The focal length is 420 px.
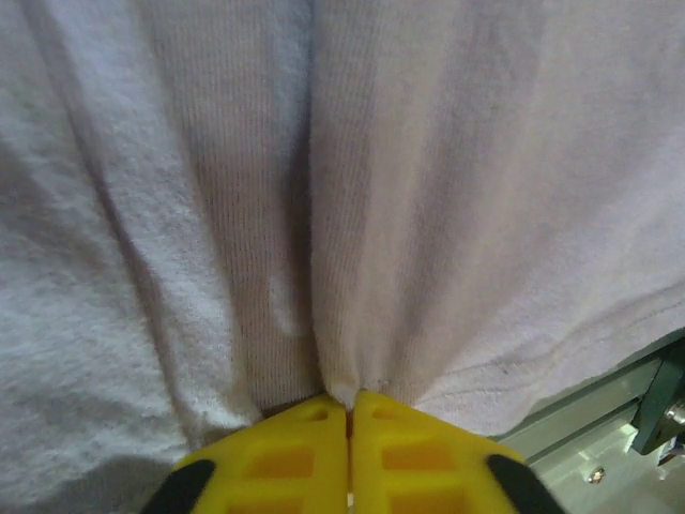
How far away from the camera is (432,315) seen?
96 mm

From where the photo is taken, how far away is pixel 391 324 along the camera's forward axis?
9.4cm

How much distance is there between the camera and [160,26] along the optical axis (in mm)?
53

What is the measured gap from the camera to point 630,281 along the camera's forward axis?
0.140 metres

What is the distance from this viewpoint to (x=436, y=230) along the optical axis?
0.089m

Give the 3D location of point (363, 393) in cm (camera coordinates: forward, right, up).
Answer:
(8.9, 0.4, -2.9)

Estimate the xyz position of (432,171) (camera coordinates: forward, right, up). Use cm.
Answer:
(8.3, 1.8, 1.7)

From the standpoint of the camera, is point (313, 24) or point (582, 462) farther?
point (582, 462)

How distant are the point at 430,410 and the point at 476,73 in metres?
0.085

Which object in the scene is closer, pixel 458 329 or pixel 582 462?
pixel 458 329

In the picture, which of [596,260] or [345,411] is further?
[596,260]

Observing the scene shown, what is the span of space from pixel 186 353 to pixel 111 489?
0.029 m

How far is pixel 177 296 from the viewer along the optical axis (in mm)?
68

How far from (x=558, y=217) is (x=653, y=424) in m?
0.164

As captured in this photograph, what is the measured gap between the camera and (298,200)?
74mm

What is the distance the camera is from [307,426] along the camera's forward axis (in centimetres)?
7.4
